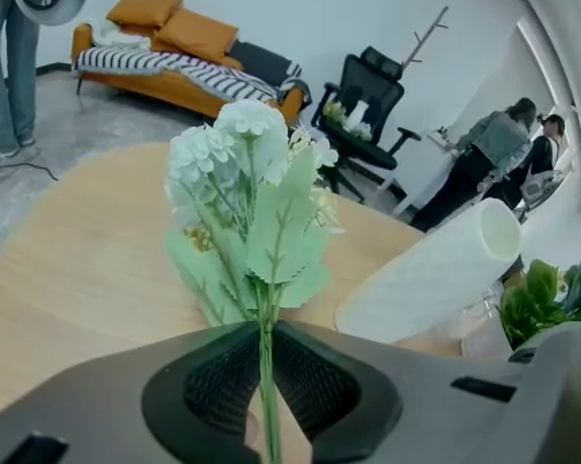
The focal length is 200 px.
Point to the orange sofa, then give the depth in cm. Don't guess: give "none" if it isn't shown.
172,41, 96 centimetres
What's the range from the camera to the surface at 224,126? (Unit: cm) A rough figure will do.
From where the picture was taken, the surface at 224,126 is about 11 centimetres away.
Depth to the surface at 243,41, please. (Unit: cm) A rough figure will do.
From the lens, the surface at 243,41 is about 123 centimetres away.
